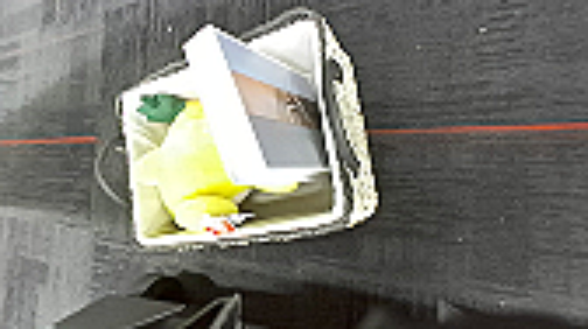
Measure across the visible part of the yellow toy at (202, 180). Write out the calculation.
True size ≈ 14.9 cm
Endpoints: (167, 138), (232, 216)
Apparent size = √((232 − 167)² + (216 − 138)²) = 102 px
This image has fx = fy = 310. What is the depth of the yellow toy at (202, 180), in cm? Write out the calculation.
Distance from the camera = focal length × true size ÷ apparent size = 310 × 14.9 ÷ 102 = 45.3 cm
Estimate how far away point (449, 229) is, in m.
0.457
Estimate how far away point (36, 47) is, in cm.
101.3
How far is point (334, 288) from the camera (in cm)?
53.0
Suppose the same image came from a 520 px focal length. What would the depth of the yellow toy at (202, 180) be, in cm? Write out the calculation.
Distance from the camera = focal length × true size ÷ apparent size = 520 × 14.9 ÷ 102 = 76.0 cm
